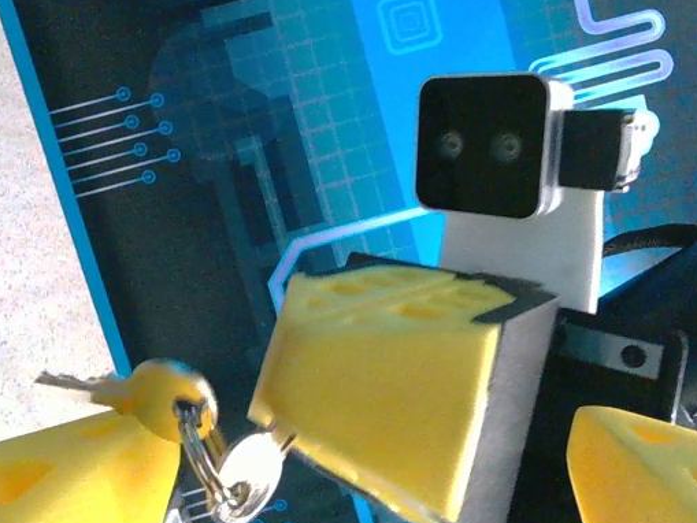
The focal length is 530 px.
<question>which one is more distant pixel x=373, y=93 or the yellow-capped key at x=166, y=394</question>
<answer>Pixel x=373, y=93</answer>
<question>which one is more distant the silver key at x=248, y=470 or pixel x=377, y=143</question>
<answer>Pixel x=377, y=143</answer>
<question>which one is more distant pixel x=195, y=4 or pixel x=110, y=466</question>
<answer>Pixel x=195, y=4</answer>
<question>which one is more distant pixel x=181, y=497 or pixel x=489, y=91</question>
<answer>Pixel x=181, y=497</answer>
